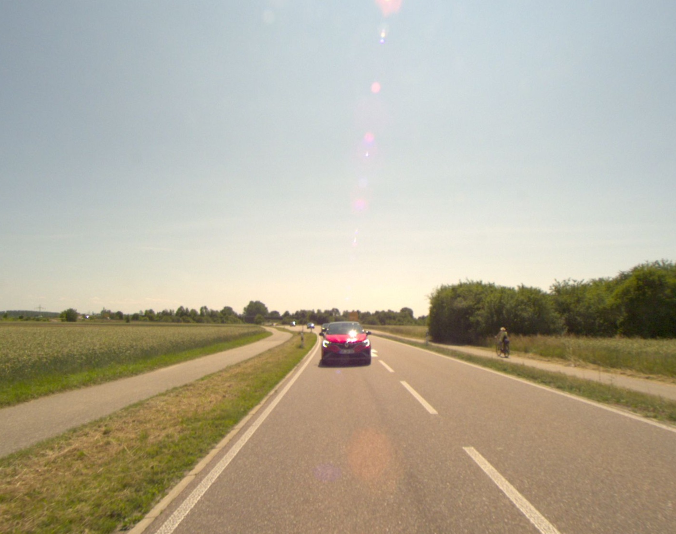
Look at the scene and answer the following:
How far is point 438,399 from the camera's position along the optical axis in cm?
881

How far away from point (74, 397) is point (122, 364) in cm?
618

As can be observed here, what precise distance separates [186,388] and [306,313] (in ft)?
145

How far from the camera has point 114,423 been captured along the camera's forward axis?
7619mm

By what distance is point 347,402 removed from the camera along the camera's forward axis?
869 centimetres

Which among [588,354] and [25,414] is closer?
[25,414]

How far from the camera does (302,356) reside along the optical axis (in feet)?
66.3

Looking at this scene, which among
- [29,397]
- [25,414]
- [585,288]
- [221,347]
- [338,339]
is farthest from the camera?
[585,288]

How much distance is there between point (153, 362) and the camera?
18.6 metres

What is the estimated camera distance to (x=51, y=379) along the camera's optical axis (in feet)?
41.4

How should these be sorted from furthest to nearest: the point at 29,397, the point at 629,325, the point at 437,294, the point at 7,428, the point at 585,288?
1. the point at 437,294
2. the point at 585,288
3. the point at 629,325
4. the point at 29,397
5. the point at 7,428

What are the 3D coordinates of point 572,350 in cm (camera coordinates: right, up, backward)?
(1211, -431, -2190)

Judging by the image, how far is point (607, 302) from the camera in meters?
38.4

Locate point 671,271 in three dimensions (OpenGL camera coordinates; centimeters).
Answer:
(2916, -47, -3787)

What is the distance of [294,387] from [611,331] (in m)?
34.8

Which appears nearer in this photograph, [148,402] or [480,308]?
[148,402]

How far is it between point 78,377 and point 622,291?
3963 cm

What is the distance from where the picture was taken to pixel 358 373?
13.5 m

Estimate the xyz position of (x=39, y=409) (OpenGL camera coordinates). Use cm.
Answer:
(-672, -323, -960)

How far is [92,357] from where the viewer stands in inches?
599

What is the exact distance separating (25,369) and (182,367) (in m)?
6.83

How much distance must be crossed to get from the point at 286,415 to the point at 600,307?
3691cm

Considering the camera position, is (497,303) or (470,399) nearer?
(470,399)
